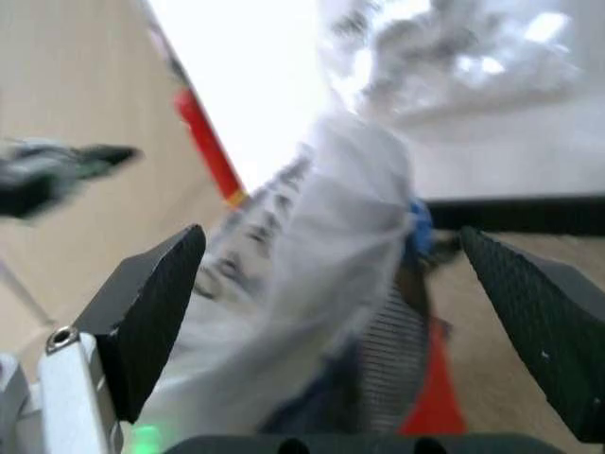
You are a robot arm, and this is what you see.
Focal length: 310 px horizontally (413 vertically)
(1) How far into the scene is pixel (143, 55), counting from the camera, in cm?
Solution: approx. 129.3 centimetres
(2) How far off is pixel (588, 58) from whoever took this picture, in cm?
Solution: approx. 32.2 centimetres
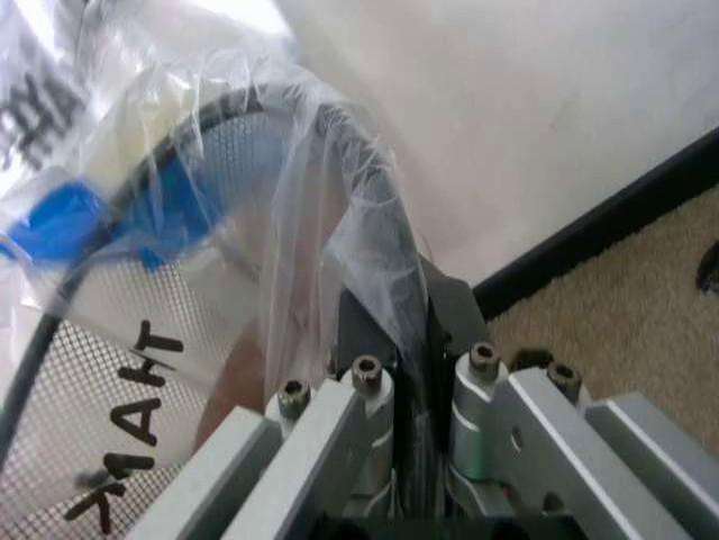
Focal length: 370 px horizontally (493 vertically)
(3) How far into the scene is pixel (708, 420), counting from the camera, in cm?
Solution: approx. 31.4 centimetres
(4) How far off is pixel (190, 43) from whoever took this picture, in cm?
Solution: approx. 25.6 centimetres
